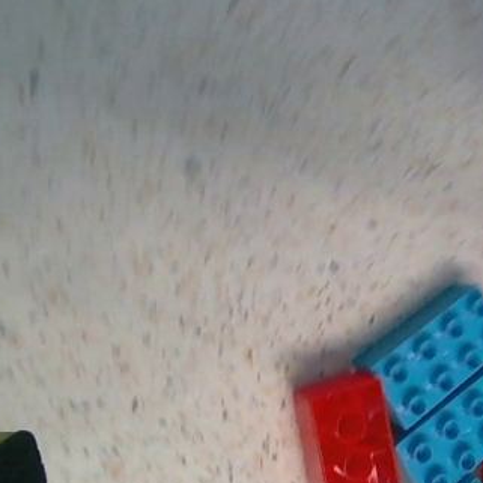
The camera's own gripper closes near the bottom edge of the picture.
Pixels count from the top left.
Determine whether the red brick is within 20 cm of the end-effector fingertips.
yes
